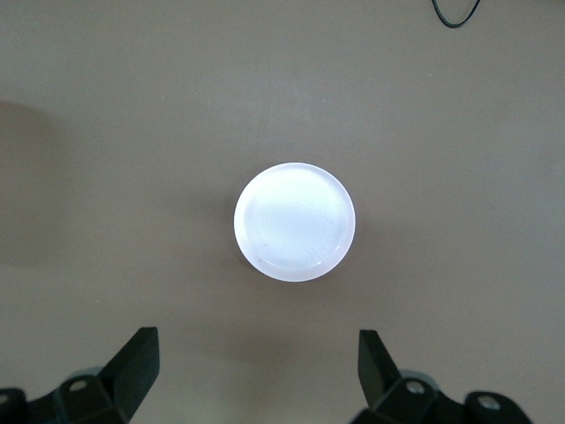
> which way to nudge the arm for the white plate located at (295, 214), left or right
right
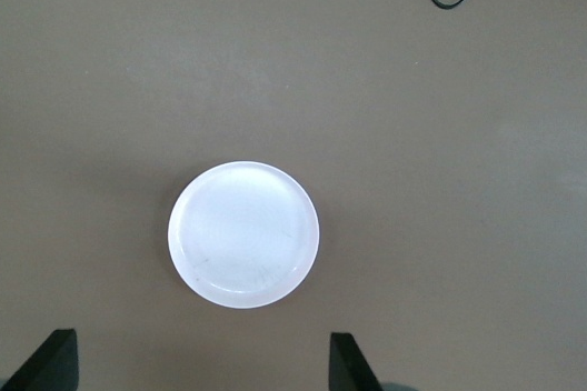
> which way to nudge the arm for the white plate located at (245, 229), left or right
right
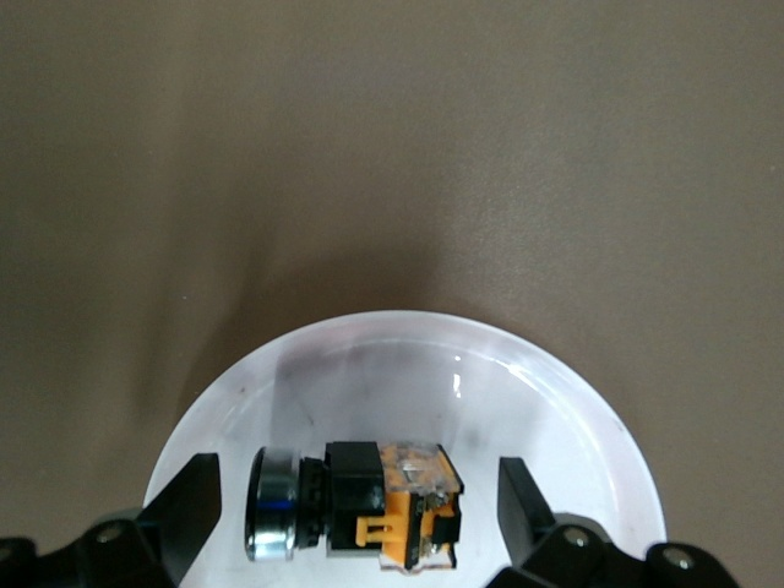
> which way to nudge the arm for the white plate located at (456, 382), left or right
right
